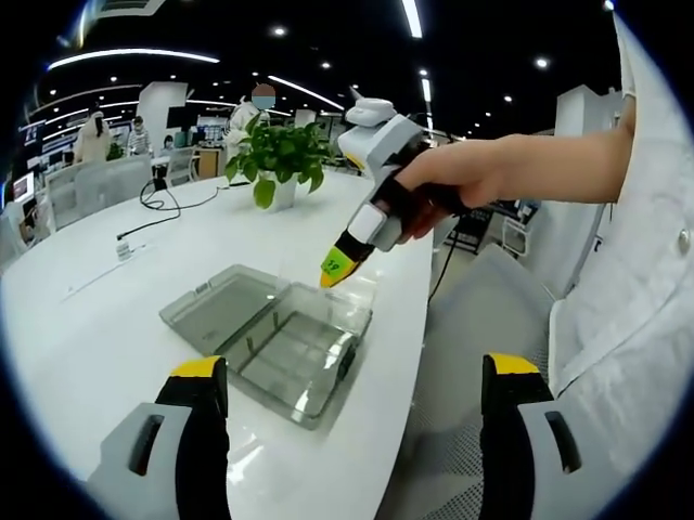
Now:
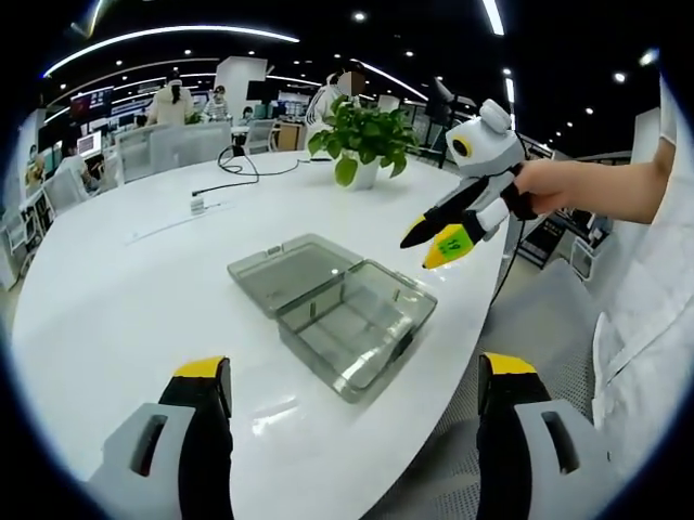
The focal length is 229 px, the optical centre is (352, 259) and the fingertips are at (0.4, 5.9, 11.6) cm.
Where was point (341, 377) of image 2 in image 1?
[294, 409]
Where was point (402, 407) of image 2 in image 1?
[363, 424]
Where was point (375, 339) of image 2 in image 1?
[319, 362]
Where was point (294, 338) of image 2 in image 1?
[238, 378]
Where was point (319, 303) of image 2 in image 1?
[255, 336]
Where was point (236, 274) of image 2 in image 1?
[169, 320]
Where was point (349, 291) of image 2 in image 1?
[283, 318]
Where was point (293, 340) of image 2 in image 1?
[237, 380]
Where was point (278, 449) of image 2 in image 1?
[257, 490]
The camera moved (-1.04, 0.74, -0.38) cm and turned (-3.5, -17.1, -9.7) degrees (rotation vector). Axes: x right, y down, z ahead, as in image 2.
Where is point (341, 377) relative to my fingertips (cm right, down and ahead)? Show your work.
Same point in image 1: (294, 409)
Lens distortion: too large to triangulate
Depth ≈ 17.2 cm
Right of the camera ≈ -0.9 cm
Down from the camera ≈ 9.9 cm
Offset = (right, down, depth) - fingertips = (-0.9, 9.9, 17.2) - (0.4, 5.9, 11.6) = (-1.3, 4.0, 5.6) cm
Between the fingers? no
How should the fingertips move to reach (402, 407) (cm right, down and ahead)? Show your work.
Same point in image 1: (363, 424)
Lens distortion: too large to triangulate
Depth ≈ 19.5 cm
Right of the camera ≈ 5.2 cm
Down from the camera ≈ 15.3 cm
Offset = (right, down, depth) - fingertips = (5.2, 15.3, 19.5) - (0.4, 5.9, 11.6) = (4.8, 9.4, 7.9) cm
Between the fingers? no
